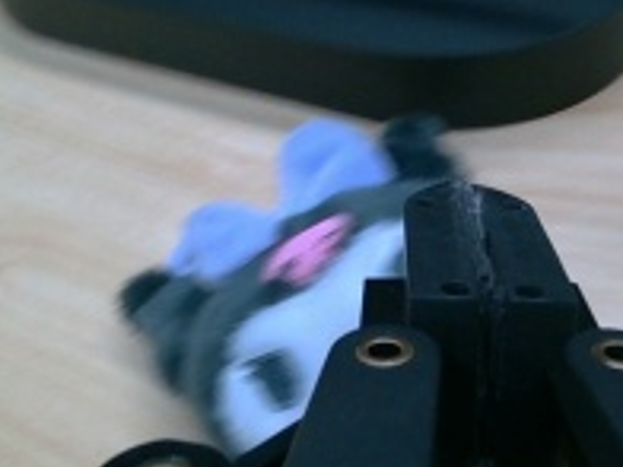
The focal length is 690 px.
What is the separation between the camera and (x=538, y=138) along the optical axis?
0.208 metres

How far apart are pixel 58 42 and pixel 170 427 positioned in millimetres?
183

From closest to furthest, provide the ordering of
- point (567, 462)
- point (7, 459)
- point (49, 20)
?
1. point (567, 462)
2. point (7, 459)
3. point (49, 20)

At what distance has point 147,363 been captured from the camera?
7.21 inches

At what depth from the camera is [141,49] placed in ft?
0.856

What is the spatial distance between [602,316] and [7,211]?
0.597 feet

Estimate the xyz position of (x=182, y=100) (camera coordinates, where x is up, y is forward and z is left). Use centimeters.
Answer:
(4.8, 25.3, 4.5)

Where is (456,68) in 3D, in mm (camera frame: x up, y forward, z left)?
(48, 197, -42)

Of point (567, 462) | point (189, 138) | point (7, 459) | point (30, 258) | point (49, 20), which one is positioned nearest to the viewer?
point (567, 462)

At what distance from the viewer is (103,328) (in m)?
0.194

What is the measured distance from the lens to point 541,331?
7.5 centimetres

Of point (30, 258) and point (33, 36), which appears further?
point (33, 36)

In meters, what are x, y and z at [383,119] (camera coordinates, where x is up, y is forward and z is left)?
(0.037, 0.220, -0.023)

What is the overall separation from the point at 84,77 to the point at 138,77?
22mm

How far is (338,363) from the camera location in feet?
0.235

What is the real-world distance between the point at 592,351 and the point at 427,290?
0.065 ft

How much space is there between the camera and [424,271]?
0.084 m

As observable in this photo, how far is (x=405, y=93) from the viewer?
0.687 feet

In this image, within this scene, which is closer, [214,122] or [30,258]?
[30,258]

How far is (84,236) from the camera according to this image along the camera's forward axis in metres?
0.218

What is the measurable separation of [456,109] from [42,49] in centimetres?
17.6

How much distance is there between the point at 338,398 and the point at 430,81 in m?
0.153

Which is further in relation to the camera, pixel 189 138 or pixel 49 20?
pixel 49 20
